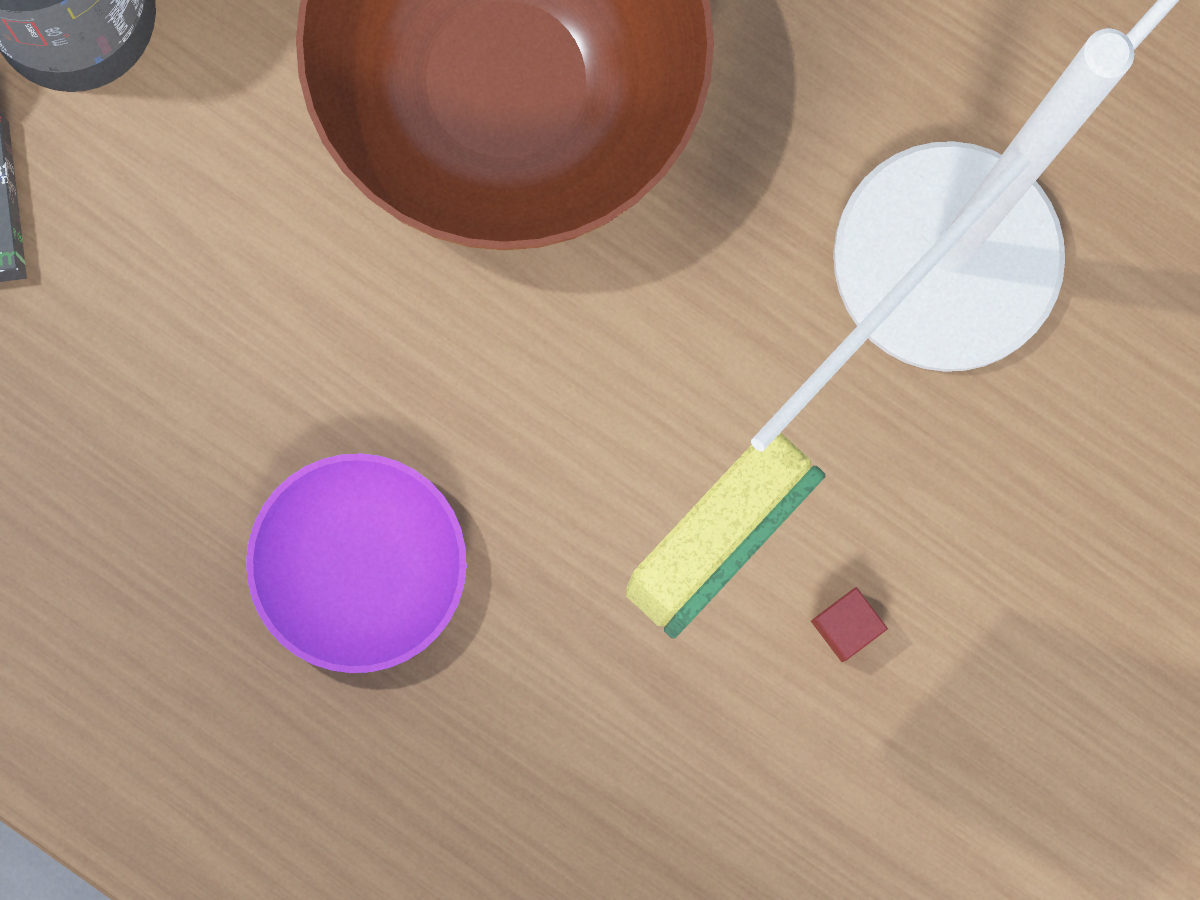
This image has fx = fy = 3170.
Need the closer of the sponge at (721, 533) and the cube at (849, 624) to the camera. the sponge
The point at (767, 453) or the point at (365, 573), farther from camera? the point at (365, 573)
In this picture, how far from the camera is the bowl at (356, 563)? roughly 1.42 metres
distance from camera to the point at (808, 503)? roughly 1.43 metres
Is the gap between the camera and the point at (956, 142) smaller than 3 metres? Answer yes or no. yes
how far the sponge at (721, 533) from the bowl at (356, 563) roughly 0.34 metres
